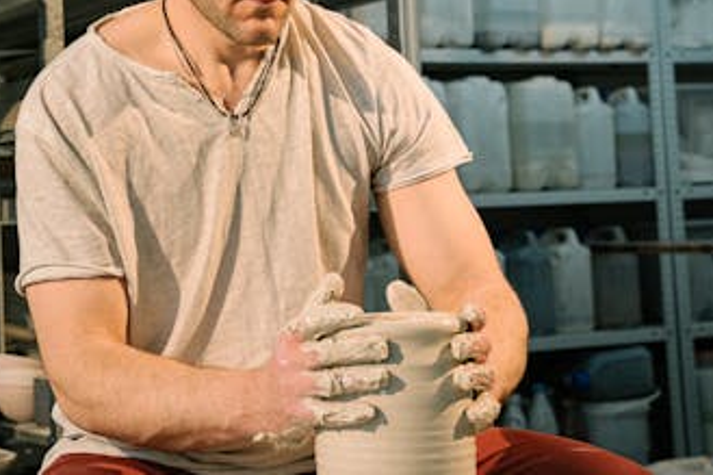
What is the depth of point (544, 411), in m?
4.609
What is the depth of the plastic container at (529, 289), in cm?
469.9
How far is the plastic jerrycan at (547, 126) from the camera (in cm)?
469.5
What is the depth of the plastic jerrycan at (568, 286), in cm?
471.1
